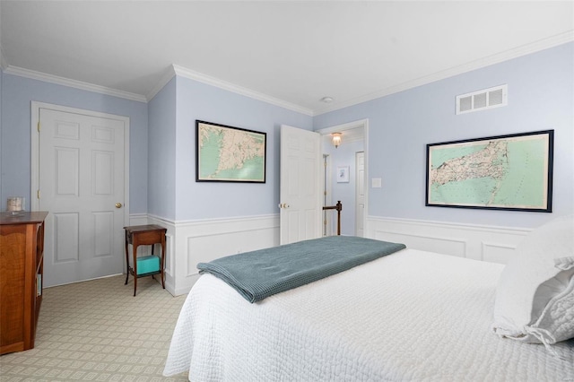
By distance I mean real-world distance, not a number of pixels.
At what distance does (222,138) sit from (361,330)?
285 cm

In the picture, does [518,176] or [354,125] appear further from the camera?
[354,125]

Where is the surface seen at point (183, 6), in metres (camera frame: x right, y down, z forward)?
(-0.77, -1.36, 1.95)

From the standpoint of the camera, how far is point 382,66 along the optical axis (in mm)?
2850

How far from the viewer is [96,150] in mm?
3445

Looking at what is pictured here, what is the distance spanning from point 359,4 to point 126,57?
7.45 feet

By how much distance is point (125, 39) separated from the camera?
7.72ft

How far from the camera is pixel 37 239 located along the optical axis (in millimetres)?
2111

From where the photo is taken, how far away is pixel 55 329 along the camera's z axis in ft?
7.22

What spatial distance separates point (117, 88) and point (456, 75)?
4.12 metres

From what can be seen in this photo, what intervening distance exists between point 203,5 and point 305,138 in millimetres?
2415

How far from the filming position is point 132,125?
3693mm

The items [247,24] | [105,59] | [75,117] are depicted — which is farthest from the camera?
[75,117]

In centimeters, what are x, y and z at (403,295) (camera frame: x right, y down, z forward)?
(52, 47, 118)

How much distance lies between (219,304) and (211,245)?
2.04 m

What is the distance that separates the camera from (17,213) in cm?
248

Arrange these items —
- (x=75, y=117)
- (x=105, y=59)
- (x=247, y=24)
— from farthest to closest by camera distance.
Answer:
1. (x=75, y=117)
2. (x=105, y=59)
3. (x=247, y=24)

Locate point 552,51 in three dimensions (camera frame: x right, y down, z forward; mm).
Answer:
(2347, -1235, 2336)

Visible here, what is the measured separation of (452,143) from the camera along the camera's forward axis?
2881 millimetres

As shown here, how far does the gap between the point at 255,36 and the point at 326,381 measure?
8.13 feet

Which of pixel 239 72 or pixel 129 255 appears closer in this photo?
pixel 239 72

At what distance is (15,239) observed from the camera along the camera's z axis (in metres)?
1.87

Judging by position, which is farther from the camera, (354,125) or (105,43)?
(354,125)
